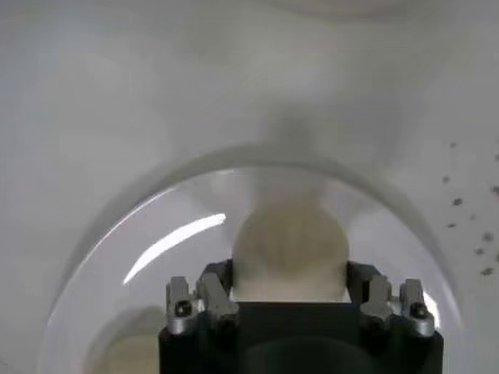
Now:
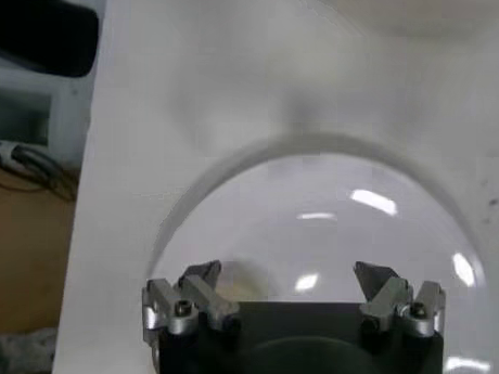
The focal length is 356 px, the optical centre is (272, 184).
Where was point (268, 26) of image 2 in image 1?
[173, 24]
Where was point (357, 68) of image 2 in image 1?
[282, 63]
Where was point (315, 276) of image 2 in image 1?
hidden
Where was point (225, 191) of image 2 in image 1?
[132, 224]
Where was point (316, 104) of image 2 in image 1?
[237, 109]
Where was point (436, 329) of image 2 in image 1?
on the gripper
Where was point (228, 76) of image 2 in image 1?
[130, 87]
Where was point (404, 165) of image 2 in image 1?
[348, 169]
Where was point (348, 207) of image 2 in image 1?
hidden
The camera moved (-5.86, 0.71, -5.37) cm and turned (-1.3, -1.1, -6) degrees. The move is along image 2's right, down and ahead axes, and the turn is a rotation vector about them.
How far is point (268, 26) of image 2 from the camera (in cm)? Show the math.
In image 1: (173, 24)
Lens distortion: small
Corrected for the turn = (173, 24) rotated by (1.3, 1.1, 6) degrees = (197, 6)
Disparity in x = 197 - 268 = -71 px
Pixels from centre = 197 - 272 = -75 px
Depth = (focal length × move right - pixels from centre × move ahead) / disparity = (356 × (-5.86) - (-75) × (-5.37)) / (-71) = (-2086.16 - 402.75) / (-71) = -2488.91 / (-71) = 35.1 cm
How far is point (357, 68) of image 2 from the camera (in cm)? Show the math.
In image 1: (282, 63)
Lens distortion: small
Corrected for the turn = (282, 63) rotated by (1.3, 1.1, 6) degrees = (302, 56)
Disparity in x = 302 - 357 = -55 px
Pixels from centre = 302 - 272 = 30 px
Depth = (focal length × move right - pixels from centre × move ahead) / disparity = (356 × (-5.86) - 30 × (-5.37)) / (-55) = (-2086.16 - (-161.1)) / (-55) = -1925.06 / (-55) = 35.0 cm
